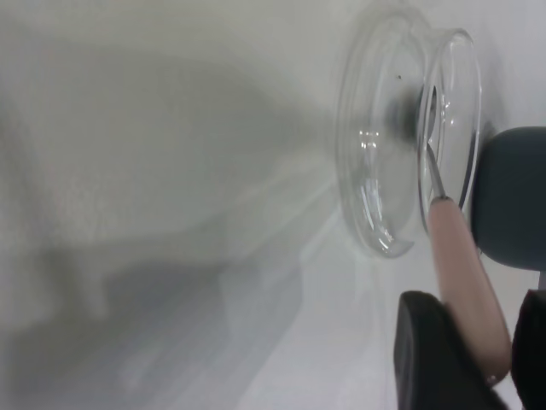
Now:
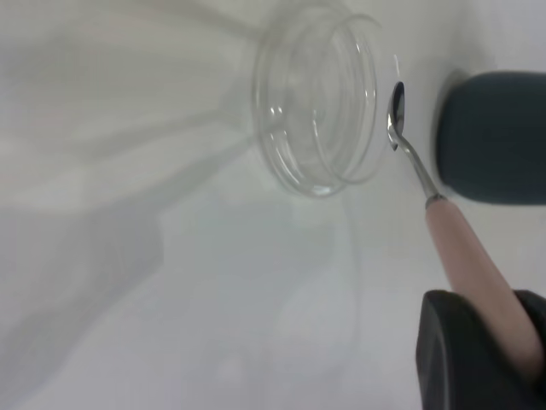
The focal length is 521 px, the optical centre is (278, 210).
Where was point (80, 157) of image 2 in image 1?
[177, 178]
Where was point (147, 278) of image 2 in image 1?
[226, 350]
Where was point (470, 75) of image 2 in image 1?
[494, 130]
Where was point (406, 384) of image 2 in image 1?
out of view
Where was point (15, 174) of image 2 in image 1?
[101, 195]
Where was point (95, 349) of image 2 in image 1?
out of view
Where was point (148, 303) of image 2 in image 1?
[223, 386]
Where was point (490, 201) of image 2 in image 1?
[523, 263]
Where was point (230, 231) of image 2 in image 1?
[309, 289]
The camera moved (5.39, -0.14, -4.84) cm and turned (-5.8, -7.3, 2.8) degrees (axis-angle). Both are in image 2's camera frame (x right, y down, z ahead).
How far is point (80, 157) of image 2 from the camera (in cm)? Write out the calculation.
Match in image 1: (177, 178)
Lens distortion: small
Without the rotation = (177, 178) rotated by (5.8, 7.3, -2.8) degrees = (241, 129)
Shift in x = 241 - 80 = 161 px
Pixels from centre = 241 - 278 = -37 px
Depth = (focal length · move right - pixels from centre · move ahead) / shift = (521 · 5.39 - (-37) · (-4.84)) / 161 = (2808.19 - 179.08) / 161 = 2629.11 / 161 = 16.3 cm
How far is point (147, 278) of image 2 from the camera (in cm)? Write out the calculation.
Match in image 1: (226, 350)
Lens distortion: small
Without the rotation = (226, 350) rotated by (5.8, 7.3, -2.8) degrees = (298, 295)
Shift in x = 298 - 147 = 151 px
Pixels from centre = 298 - 278 = 20 px
Depth = (focal length · move right - pixels from centre · move ahead) / shift = (521 · 5.39 - 20 · (-4.84)) / 151 = (2808.19 - (-96.8)) / 151 = 2904.99 / 151 = 19.2 cm
